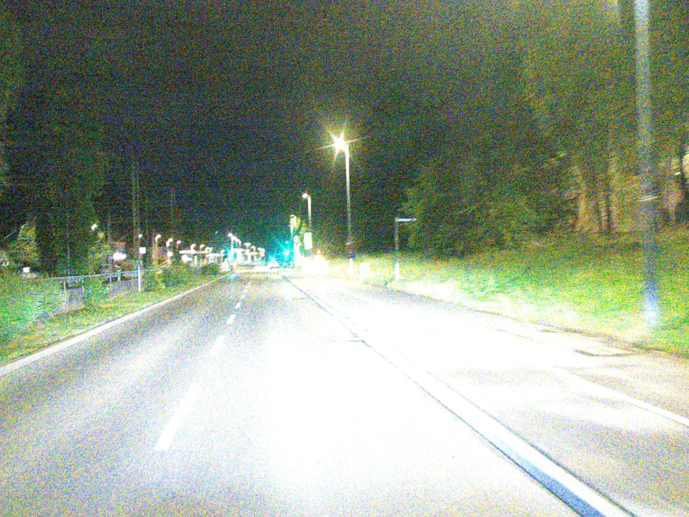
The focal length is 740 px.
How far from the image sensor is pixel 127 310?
23587mm

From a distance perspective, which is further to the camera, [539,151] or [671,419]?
[539,151]

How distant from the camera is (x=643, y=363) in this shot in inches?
370

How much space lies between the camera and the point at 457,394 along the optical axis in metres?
8.03

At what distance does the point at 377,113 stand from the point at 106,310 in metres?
53.5

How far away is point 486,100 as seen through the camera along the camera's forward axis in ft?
116

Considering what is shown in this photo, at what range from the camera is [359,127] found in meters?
75.4

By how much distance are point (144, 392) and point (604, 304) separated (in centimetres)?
834

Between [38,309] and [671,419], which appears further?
[38,309]

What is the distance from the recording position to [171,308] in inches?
1039

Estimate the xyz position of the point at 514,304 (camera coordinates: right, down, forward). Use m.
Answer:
(3.74, 0.96, 16.27)

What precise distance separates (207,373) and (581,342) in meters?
5.82

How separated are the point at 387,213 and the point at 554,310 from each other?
57631 mm

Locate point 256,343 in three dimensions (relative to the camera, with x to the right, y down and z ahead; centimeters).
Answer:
(-174, 159, 1455)

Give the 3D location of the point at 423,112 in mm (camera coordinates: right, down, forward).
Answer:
(8476, -14862, 78982)

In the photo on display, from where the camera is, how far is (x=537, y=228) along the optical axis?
137 feet

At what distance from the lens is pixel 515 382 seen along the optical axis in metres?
8.59

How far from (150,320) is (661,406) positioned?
54.0 ft

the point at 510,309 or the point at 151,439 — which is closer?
the point at 151,439

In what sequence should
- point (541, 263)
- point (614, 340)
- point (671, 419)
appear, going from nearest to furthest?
point (671, 419) → point (614, 340) → point (541, 263)

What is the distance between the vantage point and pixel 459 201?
135ft

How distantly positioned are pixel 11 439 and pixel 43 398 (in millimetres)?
2314

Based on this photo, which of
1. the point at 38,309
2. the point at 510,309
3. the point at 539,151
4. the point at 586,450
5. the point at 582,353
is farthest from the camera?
the point at 539,151
